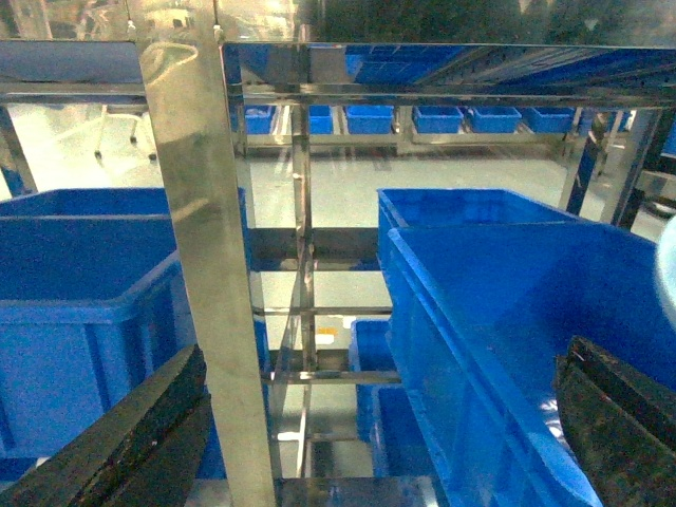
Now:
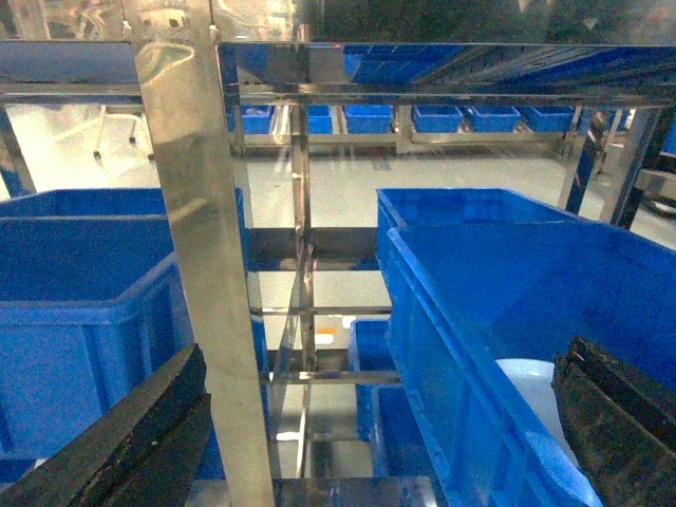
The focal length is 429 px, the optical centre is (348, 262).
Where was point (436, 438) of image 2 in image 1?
[437, 438]
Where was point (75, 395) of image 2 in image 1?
[77, 394]
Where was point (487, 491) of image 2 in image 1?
[489, 492]
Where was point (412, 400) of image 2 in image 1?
[413, 401]
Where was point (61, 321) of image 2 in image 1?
[63, 320]
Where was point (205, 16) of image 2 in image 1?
[209, 16]
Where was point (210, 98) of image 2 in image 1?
[214, 98]
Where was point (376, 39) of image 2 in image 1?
[378, 40]
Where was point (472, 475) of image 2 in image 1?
[473, 475]
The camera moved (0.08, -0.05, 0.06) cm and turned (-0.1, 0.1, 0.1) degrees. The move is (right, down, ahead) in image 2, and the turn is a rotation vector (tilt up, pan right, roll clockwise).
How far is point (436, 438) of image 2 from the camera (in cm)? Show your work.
In image 1: (437, 438)
Lens distortion: small
With the camera's turn undone = (437, 438) rotated by (0.1, -0.1, -0.1) degrees = (436, 437)
Shift in y = 437 - 438 = -1 px, too small to triangulate
Depth ~ 42.2 cm
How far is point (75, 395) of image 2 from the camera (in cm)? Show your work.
In image 1: (77, 394)
Lens distortion: small
With the camera's turn undone = (77, 394) rotated by (0.1, -0.1, -0.1) degrees = (76, 394)
Shift in x = 76 - 75 = 1 px, too small to triangulate
Depth ~ 38.5 cm
